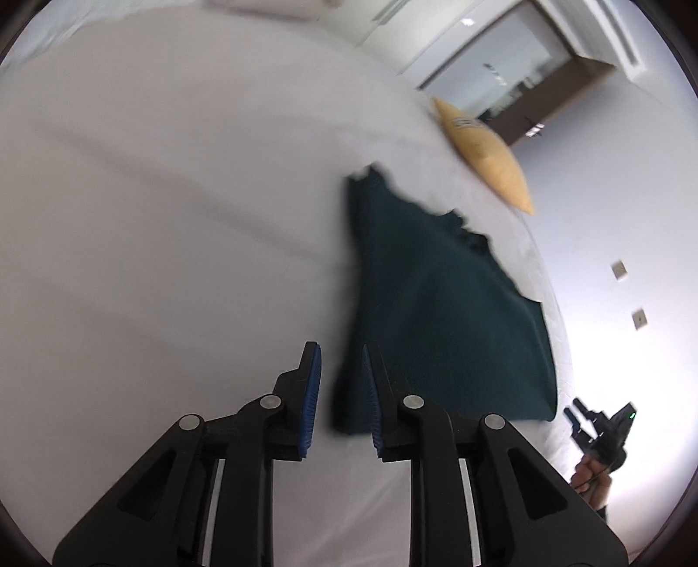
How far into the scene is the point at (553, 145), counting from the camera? 1779 mm
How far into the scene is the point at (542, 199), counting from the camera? 1845 mm
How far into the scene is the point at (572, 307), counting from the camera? 1435 mm
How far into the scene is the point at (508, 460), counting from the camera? 49 mm
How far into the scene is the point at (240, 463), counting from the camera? 53 mm
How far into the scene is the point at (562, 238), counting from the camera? 1625 mm
